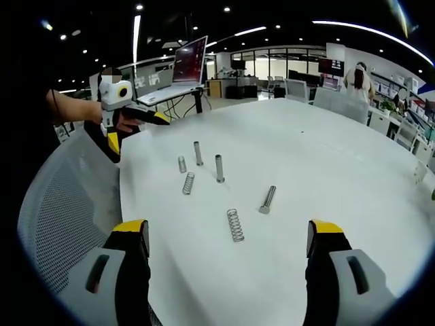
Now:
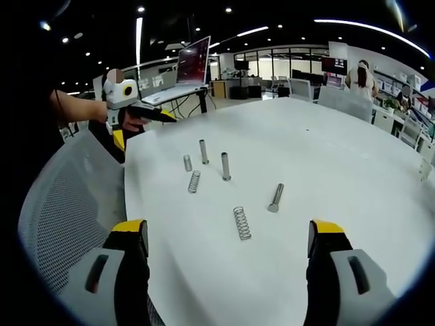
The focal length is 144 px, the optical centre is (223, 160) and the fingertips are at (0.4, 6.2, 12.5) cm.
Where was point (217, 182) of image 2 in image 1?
[211, 184]
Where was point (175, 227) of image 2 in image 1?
[170, 228]
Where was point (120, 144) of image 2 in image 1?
[115, 147]
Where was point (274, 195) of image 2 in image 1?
[266, 197]
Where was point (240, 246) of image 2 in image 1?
[234, 247]
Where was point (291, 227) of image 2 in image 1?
[284, 229]
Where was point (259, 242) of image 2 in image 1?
[252, 244]
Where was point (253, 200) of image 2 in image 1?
[246, 202]
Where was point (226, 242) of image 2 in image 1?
[221, 243]
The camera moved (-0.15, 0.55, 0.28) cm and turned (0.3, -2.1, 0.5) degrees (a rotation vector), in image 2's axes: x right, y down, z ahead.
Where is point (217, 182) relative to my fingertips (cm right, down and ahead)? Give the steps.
Match in image 1: (211, 184)
Lens distortion: small
Corrected for the turn = (211, 184) rotated by (-0.3, 2.1, -0.5) degrees = (217, 185)
Disparity in y = 185 - 182 = 3 px, too small to triangulate
Depth ≈ 27.9 cm
Right of the camera = (x - centre x) * depth / focal length = (217 - 223) * 27.9 / 144 = -1.2 cm
Down from the camera = (y - centre y) * depth / focal length = (182 - 160) * 27.9 / 144 = 4.3 cm
Offset = (right, down, depth) - fingertips = (-1.2, 4.3, 27.9) - (0.4, 6.2, 12.5) = (-1.6, -1.9, 15.4) cm
Between the fingers? no
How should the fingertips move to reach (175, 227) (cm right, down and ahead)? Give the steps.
Match in image 1: (170, 228)
Lens distortion: too large to triangulate
Depth ≈ 19.7 cm
Right of the camera ≈ -7.4 cm
Down from the camera ≈ 10.3 cm
Offset = (right, down, depth) - fingertips = (-7.4, 10.3, 19.7) - (0.4, 6.2, 12.5) = (-7.8, 4.1, 7.2) cm
Between the fingers? no
